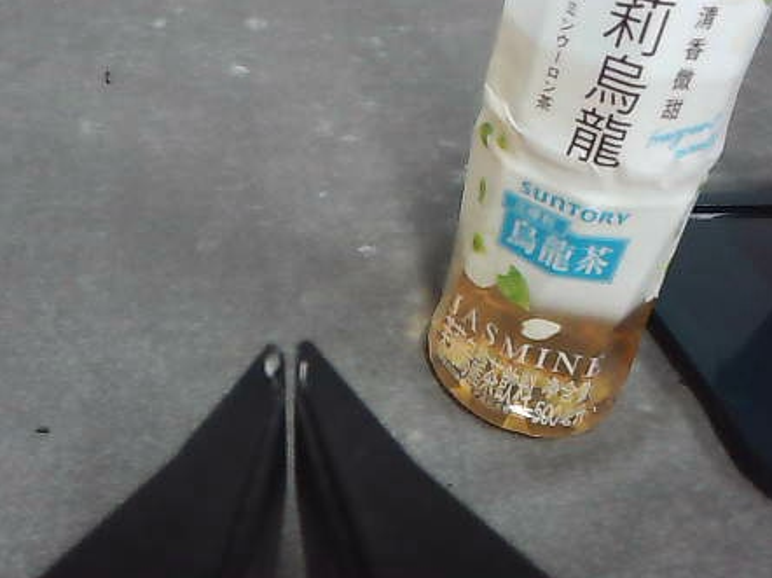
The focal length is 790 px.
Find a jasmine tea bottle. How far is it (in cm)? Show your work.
Location: (601, 107)
Endpoints: (497, 38), (728, 123)
Size in pixels = sqrt((728 - 497)^2 + (123 - 38)^2) = 246 px
Actual size ≈ 6.1 cm
Distance from the camera = focal length * actual size / size in pixels = 790 * 6.1 / 246 = 19.6 cm
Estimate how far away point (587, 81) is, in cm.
19.4
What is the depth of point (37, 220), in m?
0.337
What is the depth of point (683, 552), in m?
0.228
